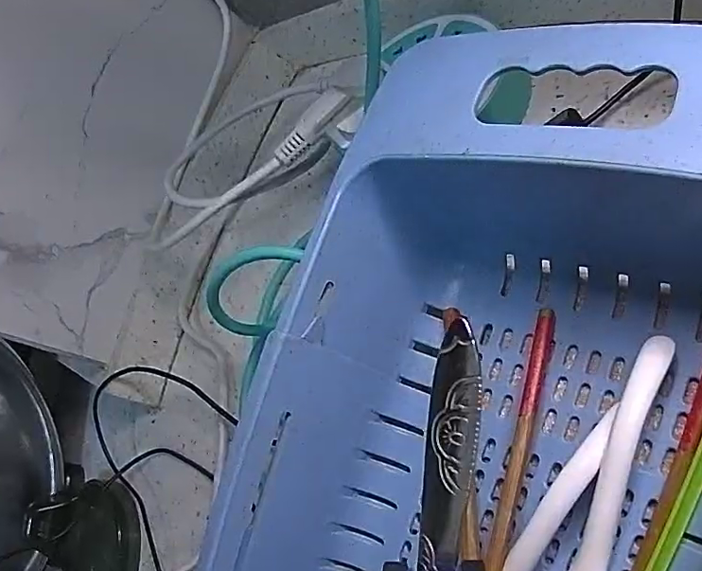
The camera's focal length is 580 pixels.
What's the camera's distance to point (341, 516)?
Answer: 244 mm
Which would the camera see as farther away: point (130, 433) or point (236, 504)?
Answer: point (130, 433)
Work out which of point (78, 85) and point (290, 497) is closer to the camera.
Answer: point (290, 497)
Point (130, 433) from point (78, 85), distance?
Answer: 269 mm
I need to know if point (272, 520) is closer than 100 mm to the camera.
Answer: no
